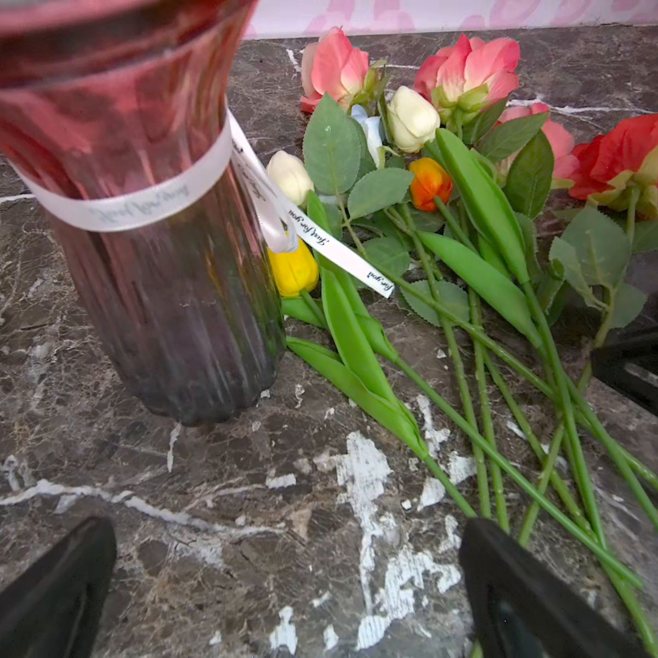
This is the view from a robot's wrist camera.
Which object has less sideways clearance from the picture's left border, the red rose at (647, 152) or the orange tulip at (431, 183)?
=> The orange tulip.
From the wrist camera's view, on which side of the gripper, left or right, could another object sit without sharing the orange tulip at (431, 183)'s side?
=> Left.
Which way would a fan aimed from the yellow tulip at (296, 272) at the red rose at (647, 152) push the air, right or left as seen by the camera?
=> Right.
If I poke the right side of the white rose at (413, 117), as seen in the image, does it move closer to the yellow tulip at (296, 272)?
=> Yes.
